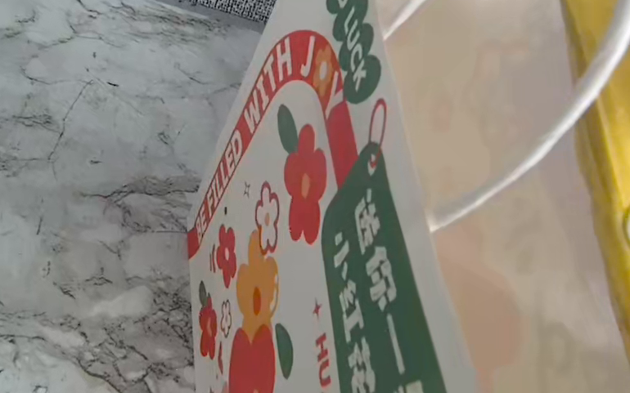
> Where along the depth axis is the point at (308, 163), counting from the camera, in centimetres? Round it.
About 20 centimetres.
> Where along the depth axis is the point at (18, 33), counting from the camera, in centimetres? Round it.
About 42 centimetres.
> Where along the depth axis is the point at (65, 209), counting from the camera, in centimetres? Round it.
About 37 centimetres.
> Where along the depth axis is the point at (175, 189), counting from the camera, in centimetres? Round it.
About 41 centimetres.
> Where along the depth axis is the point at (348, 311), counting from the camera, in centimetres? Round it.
About 17 centimetres.
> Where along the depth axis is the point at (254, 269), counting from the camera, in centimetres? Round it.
About 25 centimetres.
